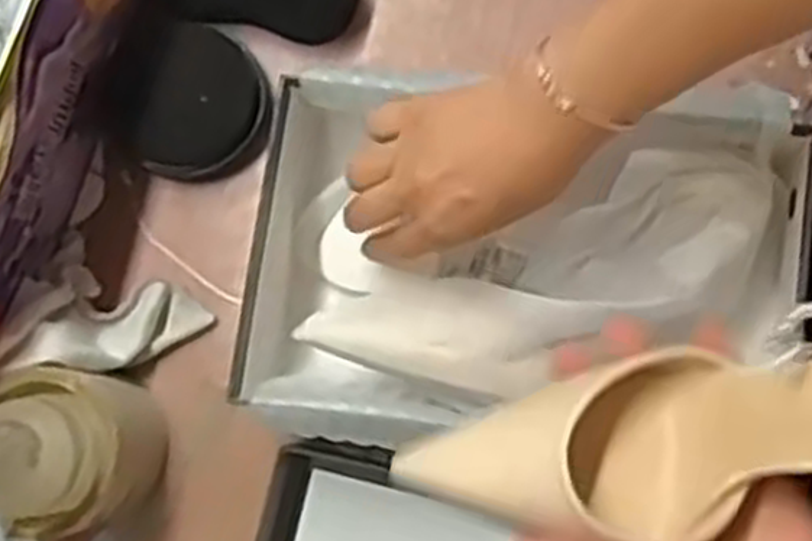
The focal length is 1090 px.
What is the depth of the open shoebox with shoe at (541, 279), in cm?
60.3
